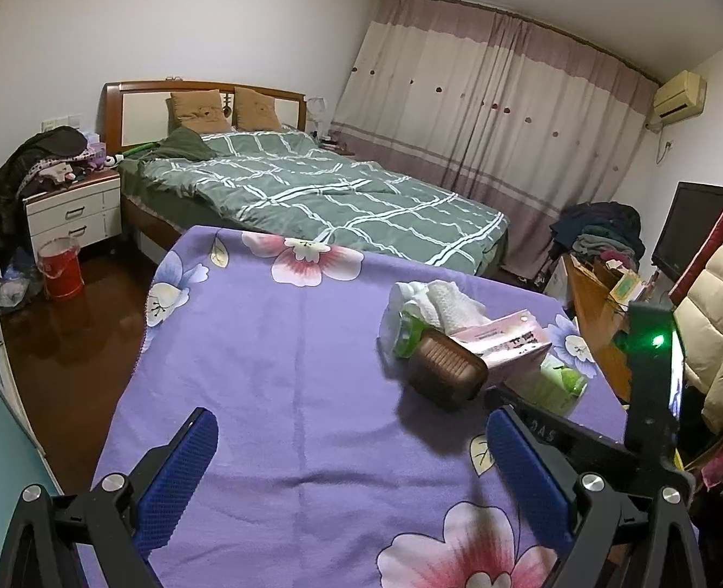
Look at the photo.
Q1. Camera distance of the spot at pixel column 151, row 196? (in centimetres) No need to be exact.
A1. 131 cm

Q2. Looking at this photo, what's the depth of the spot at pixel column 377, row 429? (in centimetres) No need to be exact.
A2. 25 cm

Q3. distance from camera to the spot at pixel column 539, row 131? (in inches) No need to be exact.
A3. 97 in

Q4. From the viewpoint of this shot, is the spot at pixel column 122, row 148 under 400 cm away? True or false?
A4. True

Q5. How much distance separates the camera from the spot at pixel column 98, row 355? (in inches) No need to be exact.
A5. 40 in

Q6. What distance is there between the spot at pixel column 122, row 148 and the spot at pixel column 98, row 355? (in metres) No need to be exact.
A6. 1.34 m

